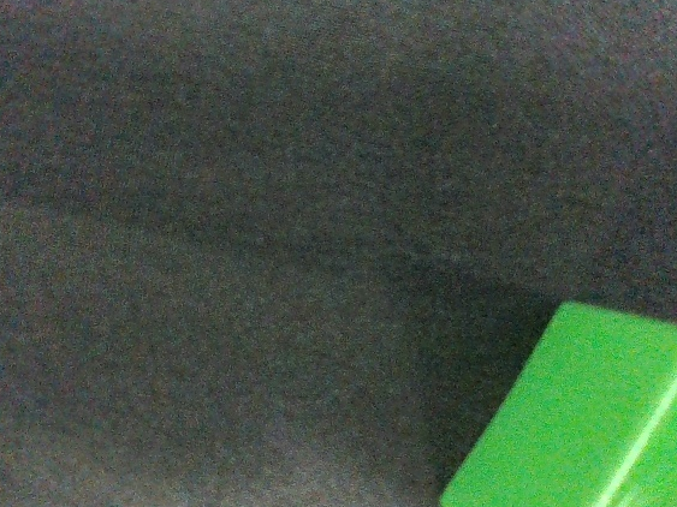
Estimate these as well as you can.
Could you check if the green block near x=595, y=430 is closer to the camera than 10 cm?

Yes

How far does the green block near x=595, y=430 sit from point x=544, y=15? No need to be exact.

Approximately 5 cm

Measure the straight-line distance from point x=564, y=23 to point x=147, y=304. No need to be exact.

Approximately 6 cm

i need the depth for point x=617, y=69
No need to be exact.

Approximately 9 cm

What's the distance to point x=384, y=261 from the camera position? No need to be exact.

Approximately 9 cm

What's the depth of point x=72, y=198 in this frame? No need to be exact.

Approximately 9 cm

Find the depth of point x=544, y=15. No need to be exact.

Approximately 9 cm

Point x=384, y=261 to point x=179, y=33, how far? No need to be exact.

Approximately 4 cm

